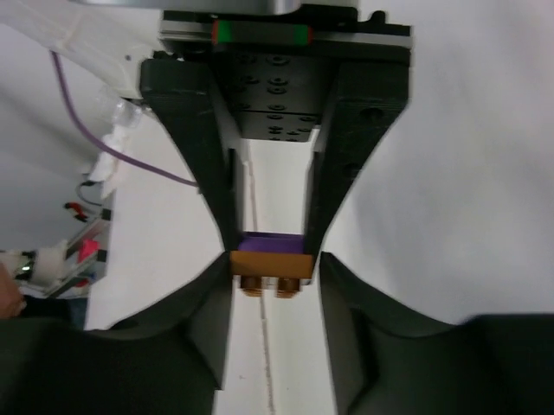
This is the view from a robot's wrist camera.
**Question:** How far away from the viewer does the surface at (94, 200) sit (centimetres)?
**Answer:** ~128.9 centimetres

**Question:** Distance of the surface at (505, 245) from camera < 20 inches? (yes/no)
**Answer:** yes

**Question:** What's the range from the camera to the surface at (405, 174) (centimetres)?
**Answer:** ~32.4 centimetres

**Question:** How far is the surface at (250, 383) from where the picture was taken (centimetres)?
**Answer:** ~39.5 centimetres

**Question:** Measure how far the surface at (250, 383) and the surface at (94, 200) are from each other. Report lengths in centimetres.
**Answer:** ~115.0 centimetres

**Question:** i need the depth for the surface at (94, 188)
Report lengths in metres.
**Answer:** ~1.271 metres

